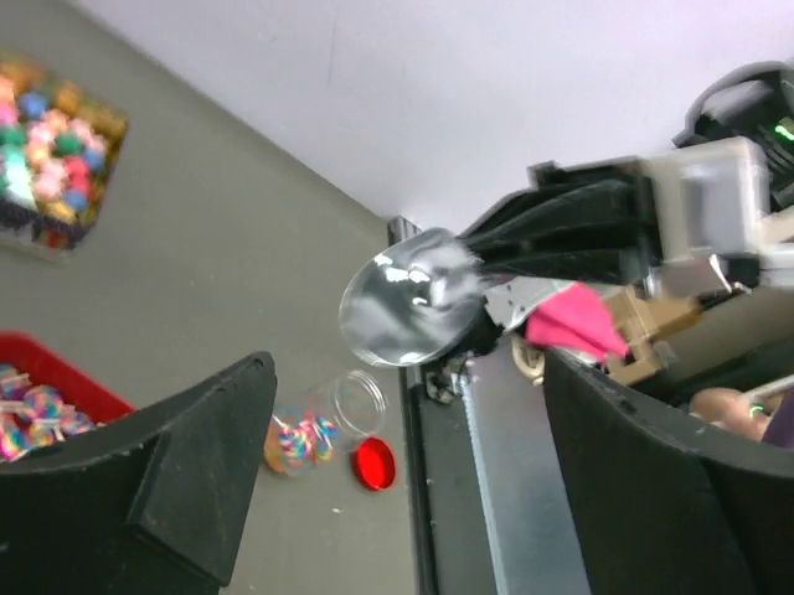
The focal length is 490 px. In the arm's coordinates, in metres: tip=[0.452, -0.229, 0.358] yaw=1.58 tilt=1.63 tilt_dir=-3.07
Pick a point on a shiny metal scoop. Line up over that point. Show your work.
Shiny metal scoop: pixel (412, 303)
Where the gripper would land: (74, 583)
Error right in the picture: about 0.040 m
Error up in the picture: about 0.081 m
Picture right, in the arm's axes = (cos(yaw), sin(yaw)) = (cos(1.58), sin(1.58)) = (-0.009, 1.000)
Picture up, in the arm's axes = (-sin(yaw), cos(yaw)) = (-1.000, -0.009)
Move = error right * picture right + error up * picture up = 0.040 * (-0.009, 1.000) + 0.081 * (-1.000, -0.009) = (-0.081, 0.039) m
Goal = tip + move = (0.452, -0.229) + (-0.081, 0.039) = (0.371, -0.190) m
Distance to move = sqrt((-0.081)^2 + 0.039^2) = 0.090 m
Lined up already (within 0.02 m)? 0.090 >= 0.02, so no
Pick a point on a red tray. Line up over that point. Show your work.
Red tray: pixel (22, 352)
Where the gripper would land: (74, 583)
Error right in the picture: about -0.105 m
Error up in the picture: about 0.122 m
Picture right, in the arm's axes = (cos(yaw), sin(yaw)) = (cos(1.58), sin(1.58)) = (-0.009, 1.000)
Picture up, in the arm's axes = (-sin(yaw), cos(yaw)) = (-1.000, -0.009)
Move = error right * picture right + error up * picture up = -0.105 * (-0.009, 1.000) + 0.122 * (-1.000, -0.009) = (-0.121, -0.106) m
Goal = tip + move = (0.452, -0.229) + (-0.121, -0.106) = (0.331, -0.335) m
Distance to move = sqrt((-0.121)^2 + (-0.106)^2) = 0.161 m
Lined up already (within 0.02 m)? 0.161 >= 0.02, so no
